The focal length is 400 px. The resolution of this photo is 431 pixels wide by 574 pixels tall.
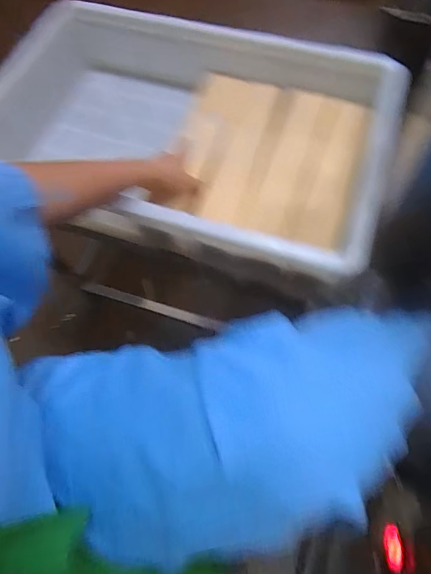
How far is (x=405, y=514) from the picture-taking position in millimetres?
577

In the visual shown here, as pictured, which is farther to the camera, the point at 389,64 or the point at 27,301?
the point at 389,64

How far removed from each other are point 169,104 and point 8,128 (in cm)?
30.8

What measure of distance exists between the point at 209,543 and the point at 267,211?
1.543 feet

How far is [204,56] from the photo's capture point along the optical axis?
2.382 feet

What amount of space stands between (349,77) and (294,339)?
556mm

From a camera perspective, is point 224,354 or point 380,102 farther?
point 380,102

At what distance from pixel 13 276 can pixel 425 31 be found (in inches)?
39.79

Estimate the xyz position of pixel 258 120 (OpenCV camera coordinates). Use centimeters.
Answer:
(8.1, -31.8, 72.3)

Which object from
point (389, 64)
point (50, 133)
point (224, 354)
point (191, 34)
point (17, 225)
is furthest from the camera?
point (50, 133)

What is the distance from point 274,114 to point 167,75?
10.09 inches

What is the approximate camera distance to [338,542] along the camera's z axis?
37.74 inches

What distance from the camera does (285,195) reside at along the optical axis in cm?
64.9

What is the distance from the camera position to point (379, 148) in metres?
0.594

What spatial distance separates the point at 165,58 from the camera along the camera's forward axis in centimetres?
75.9

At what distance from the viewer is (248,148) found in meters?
0.708

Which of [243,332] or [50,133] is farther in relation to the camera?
[50,133]

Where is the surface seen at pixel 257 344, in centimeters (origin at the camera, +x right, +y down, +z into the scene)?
(3.1, 4.0, 30.3)

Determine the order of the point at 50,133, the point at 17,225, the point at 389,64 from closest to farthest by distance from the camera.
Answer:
1. the point at 17,225
2. the point at 389,64
3. the point at 50,133

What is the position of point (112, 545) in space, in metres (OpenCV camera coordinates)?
(-0.074, 0.185, 0.336)

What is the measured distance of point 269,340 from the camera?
0.304 m

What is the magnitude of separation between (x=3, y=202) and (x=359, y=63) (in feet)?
1.927

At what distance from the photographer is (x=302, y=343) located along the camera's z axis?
0.304m
